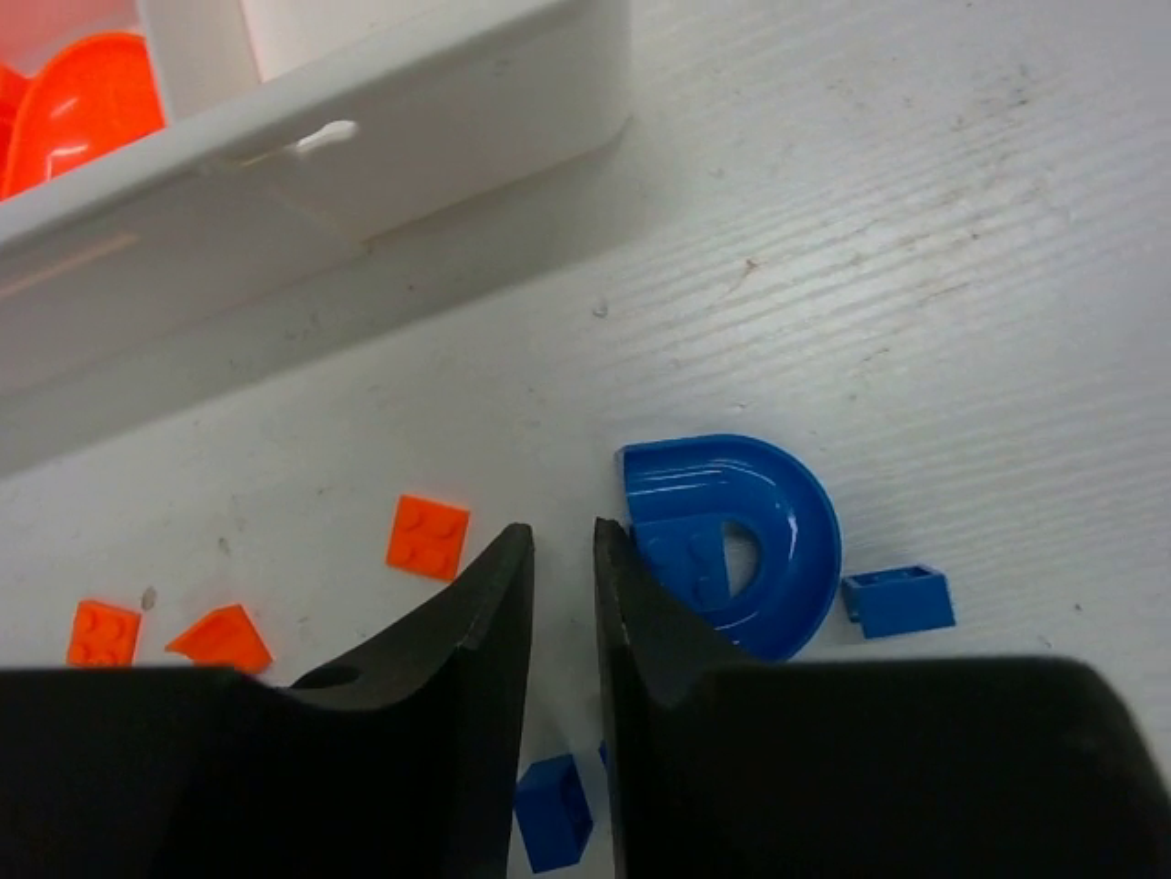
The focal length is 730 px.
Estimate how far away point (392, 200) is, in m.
0.14
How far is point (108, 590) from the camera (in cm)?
17.6
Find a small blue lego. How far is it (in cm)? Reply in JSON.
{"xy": [901, 599], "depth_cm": 12.9}
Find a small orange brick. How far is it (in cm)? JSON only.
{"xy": [429, 531], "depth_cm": 16.0}
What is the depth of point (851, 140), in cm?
14.8
